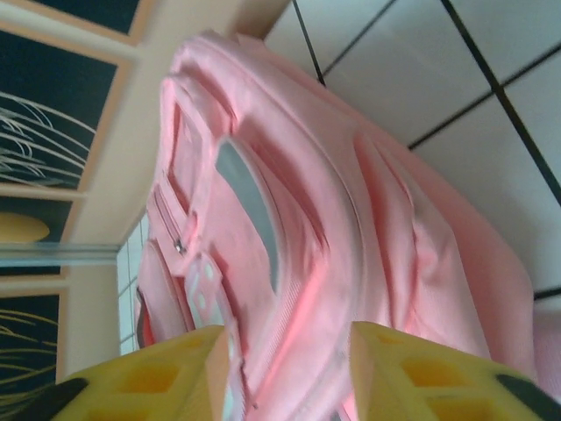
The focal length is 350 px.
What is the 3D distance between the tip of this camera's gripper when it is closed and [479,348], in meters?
0.094

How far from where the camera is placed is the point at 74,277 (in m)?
0.807

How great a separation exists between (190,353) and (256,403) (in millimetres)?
149

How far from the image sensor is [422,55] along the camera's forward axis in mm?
210

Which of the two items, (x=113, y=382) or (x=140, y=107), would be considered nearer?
(x=113, y=382)

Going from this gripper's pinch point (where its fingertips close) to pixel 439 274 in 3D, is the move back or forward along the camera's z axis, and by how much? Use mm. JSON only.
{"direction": "forward", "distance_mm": 56}

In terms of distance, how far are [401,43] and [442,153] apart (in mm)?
82

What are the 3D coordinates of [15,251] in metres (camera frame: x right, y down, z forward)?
(-0.572, 0.080, 0.740)

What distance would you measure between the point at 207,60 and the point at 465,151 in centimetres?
18.8

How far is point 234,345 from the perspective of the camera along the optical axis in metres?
0.221

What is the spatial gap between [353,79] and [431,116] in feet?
0.246

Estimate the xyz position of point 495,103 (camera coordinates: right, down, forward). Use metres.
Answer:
(0.110, -0.057, 0.175)

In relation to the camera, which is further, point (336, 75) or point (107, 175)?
point (107, 175)

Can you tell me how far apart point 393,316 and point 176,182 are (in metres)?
0.228

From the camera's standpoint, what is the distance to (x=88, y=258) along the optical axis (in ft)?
2.706

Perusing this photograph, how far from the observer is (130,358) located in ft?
0.234

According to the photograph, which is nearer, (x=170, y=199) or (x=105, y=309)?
(x=170, y=199)

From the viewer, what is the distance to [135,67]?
15.66 inches

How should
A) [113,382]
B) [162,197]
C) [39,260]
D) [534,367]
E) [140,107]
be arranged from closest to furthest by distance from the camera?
1. [113,382]
2. [534,367]
3. [162,197]
4. [140,107]
5. [39,260]

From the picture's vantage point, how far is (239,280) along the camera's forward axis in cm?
22.5

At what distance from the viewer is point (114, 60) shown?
1.264 ft

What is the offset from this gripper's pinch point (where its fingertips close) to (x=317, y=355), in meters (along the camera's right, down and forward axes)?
(0.016, 0.034, 0.074)

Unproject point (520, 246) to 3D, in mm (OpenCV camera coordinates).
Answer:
(114, 16, 163)

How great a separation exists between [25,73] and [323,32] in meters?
0.330

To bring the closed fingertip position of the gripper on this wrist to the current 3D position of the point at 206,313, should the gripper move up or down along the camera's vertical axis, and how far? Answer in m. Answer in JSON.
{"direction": "down", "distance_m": 0.040}

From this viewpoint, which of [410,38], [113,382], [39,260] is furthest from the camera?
[39,260]

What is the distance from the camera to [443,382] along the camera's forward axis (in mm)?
70
